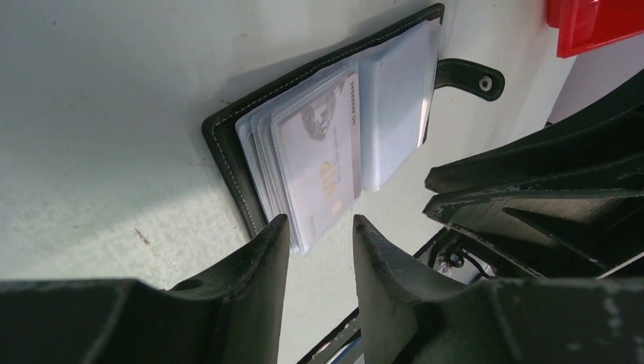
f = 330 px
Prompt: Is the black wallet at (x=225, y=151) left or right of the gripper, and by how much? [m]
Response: 0.039 metres left, approximately.

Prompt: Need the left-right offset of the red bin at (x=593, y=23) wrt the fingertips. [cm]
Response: 24.8 centimetres right to line up with the red bin at (x=593, y=23).

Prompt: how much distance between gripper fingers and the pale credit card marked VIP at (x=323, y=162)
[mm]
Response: My estimate: 34 millimetres.

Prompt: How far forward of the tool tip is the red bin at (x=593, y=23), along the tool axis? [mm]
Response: Roughly 218 millimetres.

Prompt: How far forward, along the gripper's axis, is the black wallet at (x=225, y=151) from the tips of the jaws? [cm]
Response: It's 1.5 centimetres.

